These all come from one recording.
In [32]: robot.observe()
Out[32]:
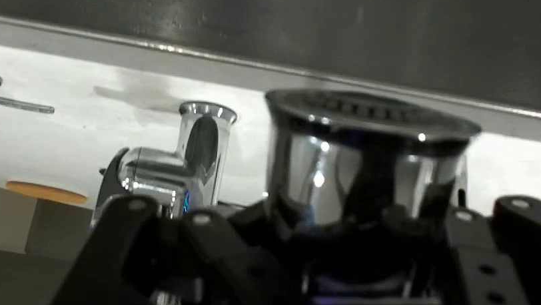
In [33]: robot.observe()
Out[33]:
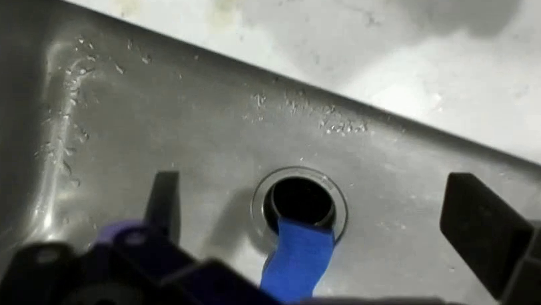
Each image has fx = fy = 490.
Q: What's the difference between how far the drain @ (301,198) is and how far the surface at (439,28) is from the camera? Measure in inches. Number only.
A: 12.2
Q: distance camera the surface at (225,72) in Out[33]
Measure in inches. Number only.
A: 22.0
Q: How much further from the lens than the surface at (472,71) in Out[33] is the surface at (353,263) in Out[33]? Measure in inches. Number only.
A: 12.6
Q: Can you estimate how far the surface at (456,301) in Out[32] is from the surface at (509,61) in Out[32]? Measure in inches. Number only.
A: 14.4
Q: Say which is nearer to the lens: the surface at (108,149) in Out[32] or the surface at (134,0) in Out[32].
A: surface at (134,0) in Out[32]
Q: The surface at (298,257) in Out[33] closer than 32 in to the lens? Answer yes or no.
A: Yes.
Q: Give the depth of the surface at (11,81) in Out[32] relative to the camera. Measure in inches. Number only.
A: 15.4
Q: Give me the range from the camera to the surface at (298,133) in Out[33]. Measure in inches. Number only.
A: 22.6
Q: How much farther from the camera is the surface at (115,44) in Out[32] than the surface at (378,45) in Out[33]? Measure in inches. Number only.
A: 1.8
